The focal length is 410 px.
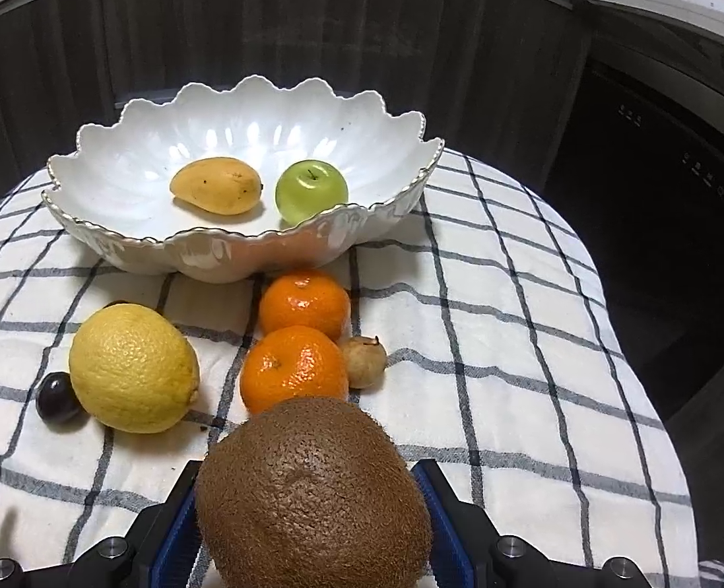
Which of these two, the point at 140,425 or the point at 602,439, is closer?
the point at 140,425

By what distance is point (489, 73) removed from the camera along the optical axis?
2.372 ft

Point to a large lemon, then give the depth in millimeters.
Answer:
[132, 367], 134 millimeters

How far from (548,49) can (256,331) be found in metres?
0.833

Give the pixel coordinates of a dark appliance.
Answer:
(667, 202)

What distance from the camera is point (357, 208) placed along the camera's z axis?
0.191m

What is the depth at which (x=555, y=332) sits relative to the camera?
0.251m

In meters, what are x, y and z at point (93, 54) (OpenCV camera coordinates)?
(-0.567, -0.580, 0.652)

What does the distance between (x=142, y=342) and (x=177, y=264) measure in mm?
58

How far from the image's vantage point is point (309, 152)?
1.211 feet

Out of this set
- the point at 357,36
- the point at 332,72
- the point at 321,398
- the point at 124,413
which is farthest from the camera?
the point at 332,72

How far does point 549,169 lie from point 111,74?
39.51 inches

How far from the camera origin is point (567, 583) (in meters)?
0.059

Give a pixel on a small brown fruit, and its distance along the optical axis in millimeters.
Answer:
(363, 360), 188 millimeters

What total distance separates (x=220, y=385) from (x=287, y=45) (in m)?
0.759

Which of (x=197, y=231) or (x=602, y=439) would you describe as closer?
(x=197, y=231)

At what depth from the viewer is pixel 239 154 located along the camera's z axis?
36.4 cm

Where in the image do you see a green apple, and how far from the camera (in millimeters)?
(311, 191), 249 millimeters

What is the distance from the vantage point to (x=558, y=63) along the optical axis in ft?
2.236

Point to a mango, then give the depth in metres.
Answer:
[215,185], 0.259 metres

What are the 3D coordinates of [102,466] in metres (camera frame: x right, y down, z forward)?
(-0.115, 0.074, 0.142)

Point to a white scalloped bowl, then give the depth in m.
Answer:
[106, 196], 0.266 m

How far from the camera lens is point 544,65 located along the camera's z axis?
0.691m
